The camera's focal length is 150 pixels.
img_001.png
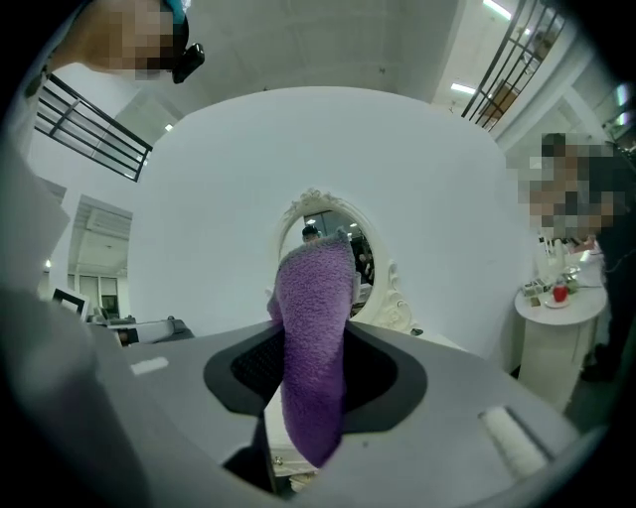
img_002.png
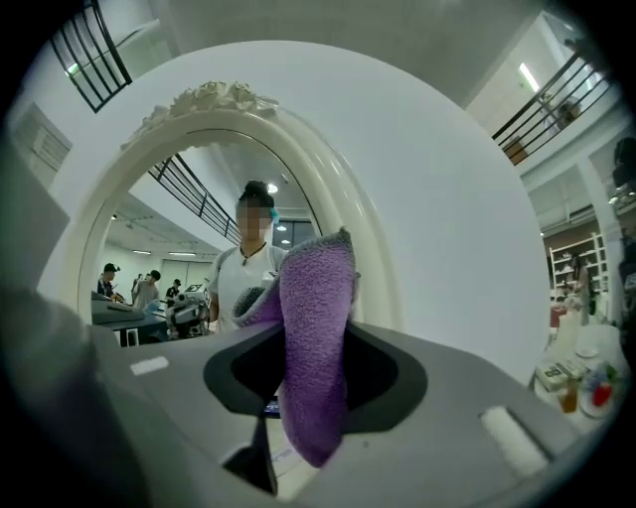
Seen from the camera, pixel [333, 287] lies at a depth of 0.096 m.
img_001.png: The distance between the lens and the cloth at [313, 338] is 0.085 m.
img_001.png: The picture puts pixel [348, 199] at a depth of 0.715 m.
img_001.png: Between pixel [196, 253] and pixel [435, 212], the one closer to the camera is pixel [435, 212].
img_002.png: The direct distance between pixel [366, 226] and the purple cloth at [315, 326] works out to 0.086 m.
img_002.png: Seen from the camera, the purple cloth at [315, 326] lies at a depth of 0.088 m.
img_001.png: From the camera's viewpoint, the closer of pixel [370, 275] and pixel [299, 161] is pixel [370, 275].
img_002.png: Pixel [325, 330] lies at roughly 0.088 m from the camera.
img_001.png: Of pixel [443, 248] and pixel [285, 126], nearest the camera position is pixel [443, 248].
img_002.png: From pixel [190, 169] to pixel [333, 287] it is 4.323 m.
